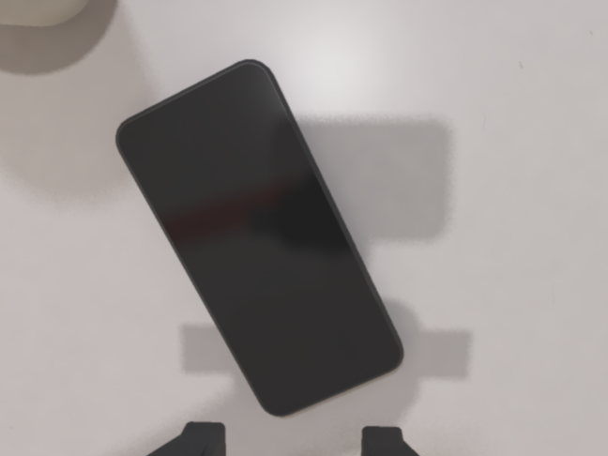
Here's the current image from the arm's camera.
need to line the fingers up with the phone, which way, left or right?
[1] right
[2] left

2

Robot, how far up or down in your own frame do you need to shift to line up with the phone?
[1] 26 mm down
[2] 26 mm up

2

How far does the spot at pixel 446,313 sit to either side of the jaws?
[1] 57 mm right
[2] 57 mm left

1

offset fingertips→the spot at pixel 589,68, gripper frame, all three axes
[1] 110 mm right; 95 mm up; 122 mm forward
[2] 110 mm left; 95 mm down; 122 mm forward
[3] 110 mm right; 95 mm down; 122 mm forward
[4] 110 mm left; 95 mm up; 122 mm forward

1

